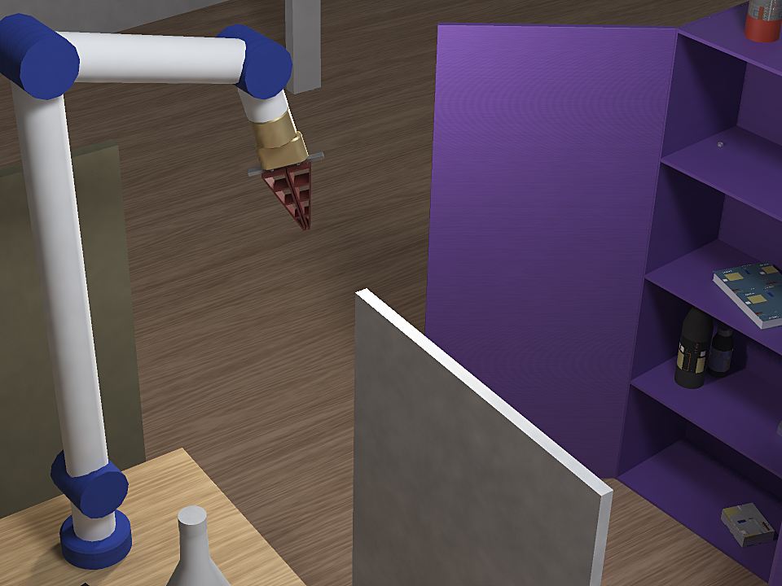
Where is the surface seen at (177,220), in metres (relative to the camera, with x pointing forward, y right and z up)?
(4.022, -0.575, 0.194)

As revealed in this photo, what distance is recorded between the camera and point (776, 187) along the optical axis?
2.66m

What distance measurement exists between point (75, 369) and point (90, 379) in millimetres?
29

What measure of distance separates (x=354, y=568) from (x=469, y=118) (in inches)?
32.51

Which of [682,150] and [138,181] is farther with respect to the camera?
[138,181]

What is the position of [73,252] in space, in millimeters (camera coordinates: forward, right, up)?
(1681, -357, 45)

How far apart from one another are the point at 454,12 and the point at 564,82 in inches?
105.49

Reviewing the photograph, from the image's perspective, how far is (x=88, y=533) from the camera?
190.4 cm

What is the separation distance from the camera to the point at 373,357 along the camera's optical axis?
2.21 metres

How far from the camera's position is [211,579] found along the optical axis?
1.59 meters

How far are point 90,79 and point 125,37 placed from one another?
0.07 m

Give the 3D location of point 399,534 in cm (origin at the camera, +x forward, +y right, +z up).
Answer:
(232.0, 1.3, -37.5)

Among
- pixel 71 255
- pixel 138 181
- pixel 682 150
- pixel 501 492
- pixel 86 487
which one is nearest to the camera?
pixel 71 255

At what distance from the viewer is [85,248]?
2.06 m

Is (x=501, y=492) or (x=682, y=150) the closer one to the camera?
(x=501, y=492)

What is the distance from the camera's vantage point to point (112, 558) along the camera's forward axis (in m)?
1.91

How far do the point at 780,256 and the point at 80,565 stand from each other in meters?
1.57

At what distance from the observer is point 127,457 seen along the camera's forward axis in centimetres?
228.6

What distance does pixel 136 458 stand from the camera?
229.8 cm

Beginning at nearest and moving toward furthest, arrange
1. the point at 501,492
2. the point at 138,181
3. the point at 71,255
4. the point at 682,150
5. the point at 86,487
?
the point at 71,255 → the point at 86,487 → the point at 501,492 → the point at 682,150 → the point at 138,181

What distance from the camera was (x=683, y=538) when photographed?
9.901 ft

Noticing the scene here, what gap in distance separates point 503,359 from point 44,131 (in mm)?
1554

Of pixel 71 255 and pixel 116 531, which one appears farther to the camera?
pixel 116 531
